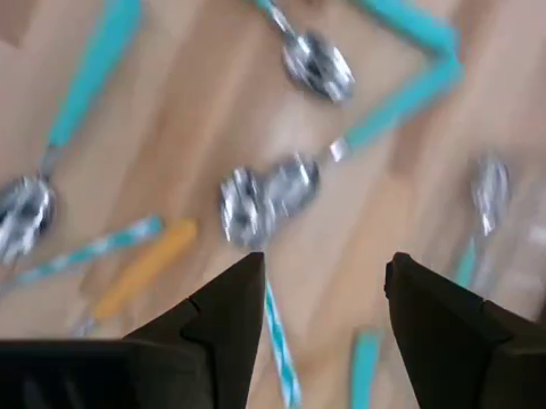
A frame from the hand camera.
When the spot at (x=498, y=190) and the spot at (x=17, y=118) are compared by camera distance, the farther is the spot at (x=498, y=190).
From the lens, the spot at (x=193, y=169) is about 27.2 cm away.
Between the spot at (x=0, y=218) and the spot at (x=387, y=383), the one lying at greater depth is the spot at (x=387, y=383).
